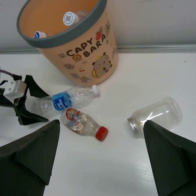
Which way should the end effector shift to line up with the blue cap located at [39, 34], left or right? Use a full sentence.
The blue cap located at [39, 34] lies to the gripper's left.

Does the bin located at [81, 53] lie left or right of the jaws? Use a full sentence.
Relative to the gripper, the bin located at [81, 53] is on the left.

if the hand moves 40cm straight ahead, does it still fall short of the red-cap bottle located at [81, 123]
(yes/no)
no

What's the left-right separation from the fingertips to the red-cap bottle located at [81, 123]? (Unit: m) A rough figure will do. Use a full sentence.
Centering the tool tip on the red-cap bottle located at [81, 123] calls for a sideways translation of 0.06m left.

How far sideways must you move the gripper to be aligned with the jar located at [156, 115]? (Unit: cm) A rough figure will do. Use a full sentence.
Centering the tool tip on the jar located at [156, 115] calls for a sideways translation of 13cm right.

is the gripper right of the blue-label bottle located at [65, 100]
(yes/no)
yes

